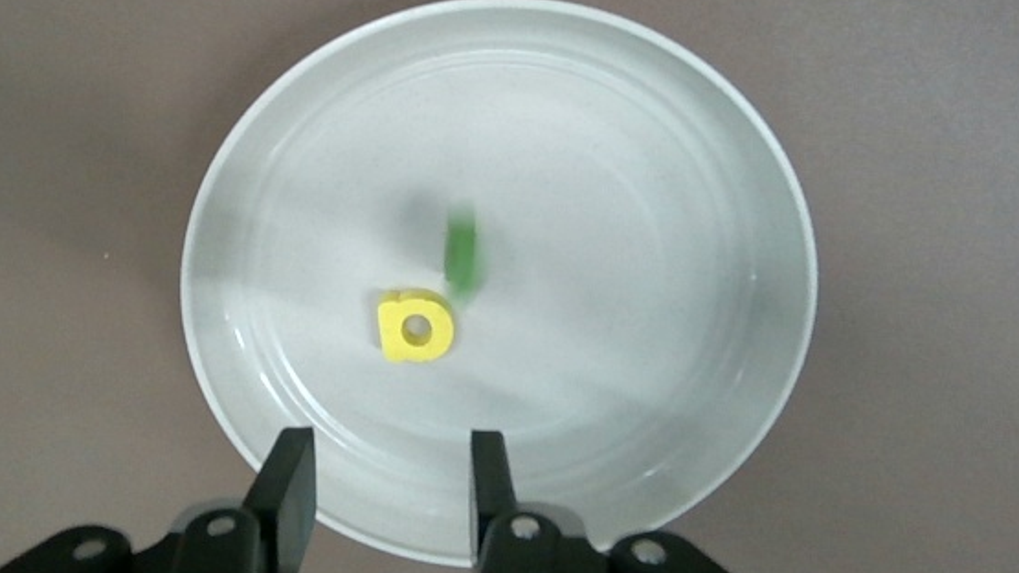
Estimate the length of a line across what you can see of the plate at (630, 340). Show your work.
True span ≈ 19.6 cm
Edges: (185, 318), (811, 237)
Span in the image = √((811 - 185)² + (318 - 237)²) = 631 px
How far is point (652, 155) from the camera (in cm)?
22.4
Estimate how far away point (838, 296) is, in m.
0.246
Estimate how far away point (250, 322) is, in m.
0.243
